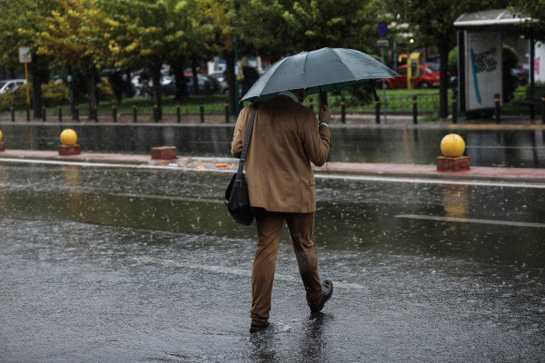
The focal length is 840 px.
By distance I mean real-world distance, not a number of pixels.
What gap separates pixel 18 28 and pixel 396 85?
2124 centimetres

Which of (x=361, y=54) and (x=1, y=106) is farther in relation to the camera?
(x=1, y=106)

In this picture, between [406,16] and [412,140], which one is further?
[406,16]

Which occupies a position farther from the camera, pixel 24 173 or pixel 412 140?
pixel 412 140

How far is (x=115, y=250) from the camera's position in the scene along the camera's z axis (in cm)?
842

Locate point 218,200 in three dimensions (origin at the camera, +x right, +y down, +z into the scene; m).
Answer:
(-0.76, 0.26, 11.75)

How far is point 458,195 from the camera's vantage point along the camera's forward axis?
11453mm

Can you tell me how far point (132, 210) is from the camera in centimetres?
1103

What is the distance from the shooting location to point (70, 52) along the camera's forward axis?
125 feet

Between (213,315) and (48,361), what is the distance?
4.33ft

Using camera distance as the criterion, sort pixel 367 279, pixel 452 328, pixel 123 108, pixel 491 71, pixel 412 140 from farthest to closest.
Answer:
pixel 123 108 → pixel 491 71 → pixel 412 140 → pixel 367 279 → pixel 452 328

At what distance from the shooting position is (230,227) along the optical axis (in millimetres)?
9547

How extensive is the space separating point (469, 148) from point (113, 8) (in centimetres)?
2127

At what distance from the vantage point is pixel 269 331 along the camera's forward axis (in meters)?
5.61

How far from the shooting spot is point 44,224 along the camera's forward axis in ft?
33.0

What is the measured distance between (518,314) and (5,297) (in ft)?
12.9

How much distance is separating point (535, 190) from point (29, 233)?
688 cm

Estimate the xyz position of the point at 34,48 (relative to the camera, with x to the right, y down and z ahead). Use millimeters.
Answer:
(-11591, -6494, 40750)

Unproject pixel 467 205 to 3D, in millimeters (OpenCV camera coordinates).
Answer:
(2475, 306, 10609)

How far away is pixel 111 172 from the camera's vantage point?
15562 millimetres

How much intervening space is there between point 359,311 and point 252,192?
1.22 m

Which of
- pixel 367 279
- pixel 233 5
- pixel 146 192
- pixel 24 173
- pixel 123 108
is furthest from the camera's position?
pixel 123 108

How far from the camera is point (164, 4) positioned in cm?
3394
